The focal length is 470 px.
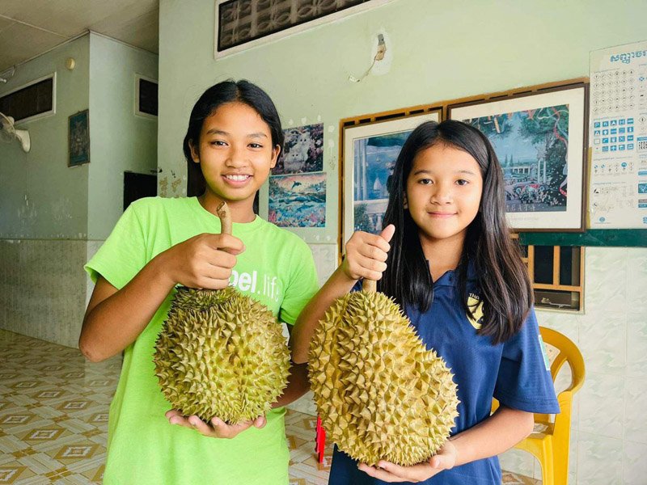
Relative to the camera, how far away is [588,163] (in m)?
2.05

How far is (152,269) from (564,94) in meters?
2.04

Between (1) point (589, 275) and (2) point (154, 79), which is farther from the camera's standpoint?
(2) point (154, 79)

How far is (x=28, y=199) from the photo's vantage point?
539 cm

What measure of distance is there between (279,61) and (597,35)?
1921 millimetres

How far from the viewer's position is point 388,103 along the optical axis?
2688mm

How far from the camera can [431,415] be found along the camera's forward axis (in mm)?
748

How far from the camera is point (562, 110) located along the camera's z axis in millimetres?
2107

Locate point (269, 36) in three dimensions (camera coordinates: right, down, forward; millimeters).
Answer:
(-372, -1423, 3230)

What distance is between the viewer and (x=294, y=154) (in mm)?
3104

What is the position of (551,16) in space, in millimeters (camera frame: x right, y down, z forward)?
(1045, -1038, 2145)

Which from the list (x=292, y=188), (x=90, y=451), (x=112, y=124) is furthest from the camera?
(x=112, y=124)

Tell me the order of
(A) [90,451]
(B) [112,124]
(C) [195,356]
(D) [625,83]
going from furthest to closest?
(B) [112,124], (A) [90,451], (D) [625,83], (C) [195,356]

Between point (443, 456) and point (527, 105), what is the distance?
1.90 m

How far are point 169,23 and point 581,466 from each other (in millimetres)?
4140

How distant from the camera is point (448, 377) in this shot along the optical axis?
769 mm

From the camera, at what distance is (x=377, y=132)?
2.71 meters

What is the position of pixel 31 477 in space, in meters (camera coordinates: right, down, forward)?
(-1.32, 1.06, 2.11)

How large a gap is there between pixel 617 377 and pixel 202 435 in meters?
1.86

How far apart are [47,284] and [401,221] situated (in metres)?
5.27

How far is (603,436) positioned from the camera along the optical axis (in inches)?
79.4

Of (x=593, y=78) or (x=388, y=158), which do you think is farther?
(x=388, y=158)

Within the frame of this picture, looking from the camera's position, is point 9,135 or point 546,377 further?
point 9,135
